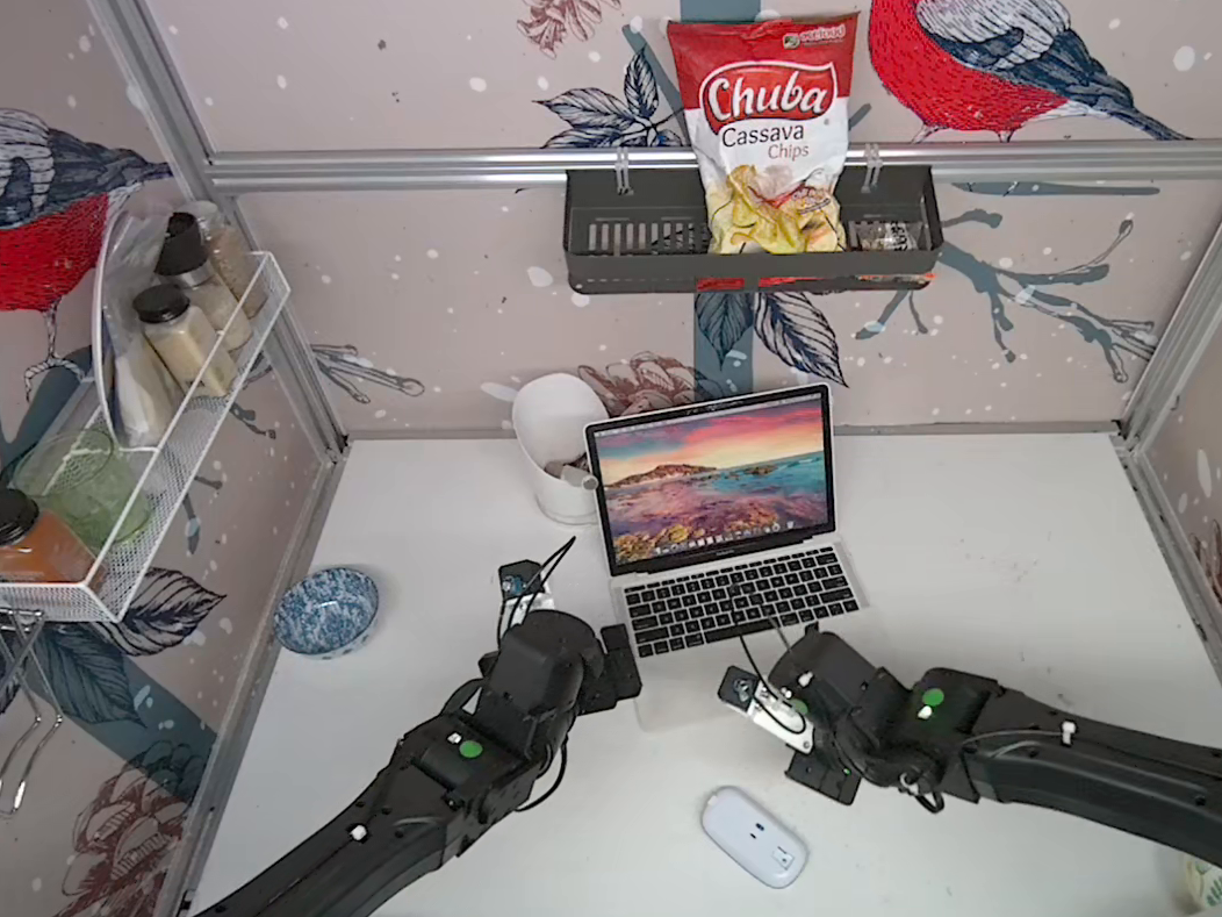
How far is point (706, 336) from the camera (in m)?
1.180
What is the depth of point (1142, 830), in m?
0.502
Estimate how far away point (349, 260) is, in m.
1.074
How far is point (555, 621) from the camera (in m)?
0.655
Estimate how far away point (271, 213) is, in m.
1.005
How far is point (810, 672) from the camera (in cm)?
63.3
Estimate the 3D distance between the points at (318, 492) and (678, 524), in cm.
56.3
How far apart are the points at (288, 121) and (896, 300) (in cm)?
76.3
